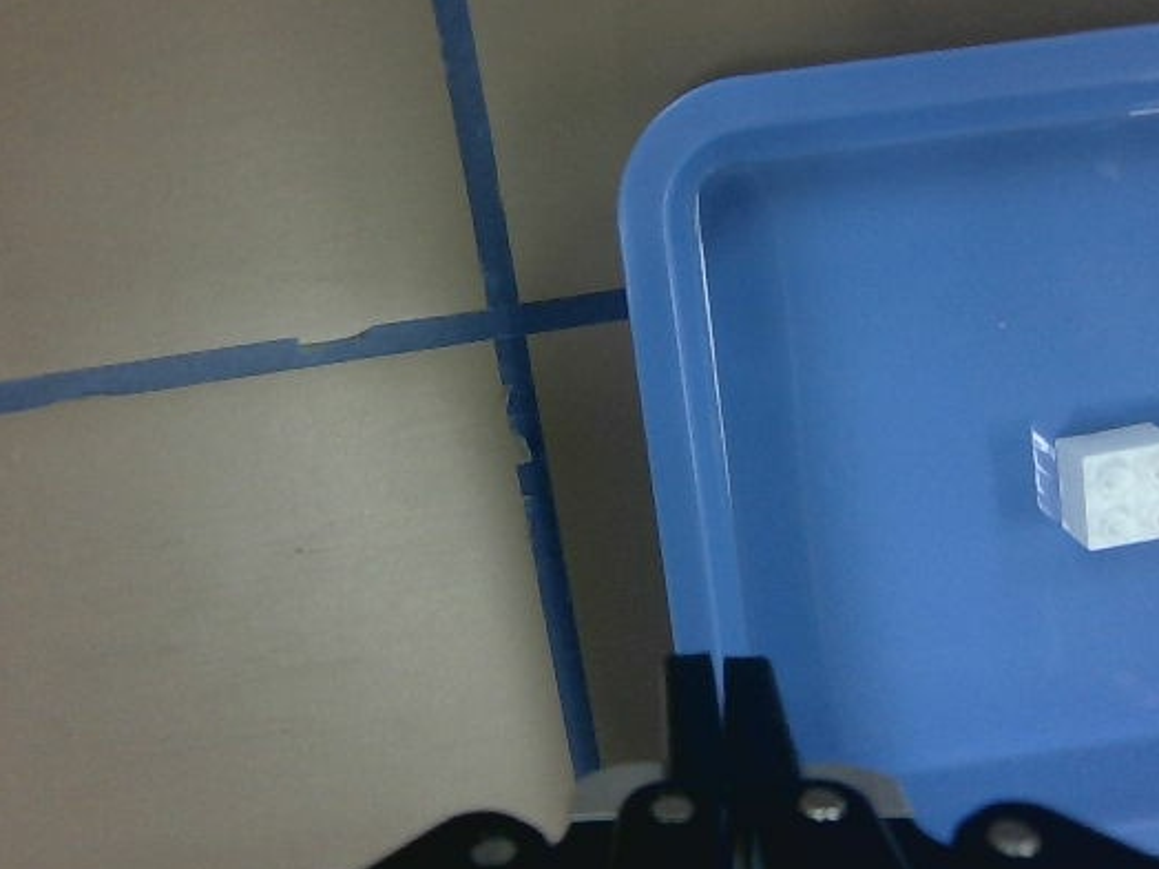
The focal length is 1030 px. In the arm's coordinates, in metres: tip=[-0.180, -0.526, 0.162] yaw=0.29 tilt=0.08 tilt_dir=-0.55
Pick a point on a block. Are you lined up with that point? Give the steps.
Block: pixel (1120, 476)
Spot straight below the gripper: (655, 466)
Gap right in the image ≈ 0.144 m
Gap up in the image ≈ -0.011 m
Image right, in the arm's axes = (cos(yaw), sin(yaw)) = (cos(0.29), sin(0.29)) = (0.958, 0.286)
Image up, in the arm's axes = (-sin(yaw), cos(yaw)) = (-0.286, 0.958)
Move = gap right × image right + gap up × image up = 0.144 × (0.958, 0.286) + (-0.011) × (-0.286, 0.958) = (0.141, 0.031) m
Goal = tip + move = (-0.180, -0.526) + (0.141, 0.031) = (-0.039, -0.495) m
Length of the move = √(0.141² + 0.031²) = 0.144 m
Lined up (within 0.02 m)? 0.144 ≥ 0.02, so no
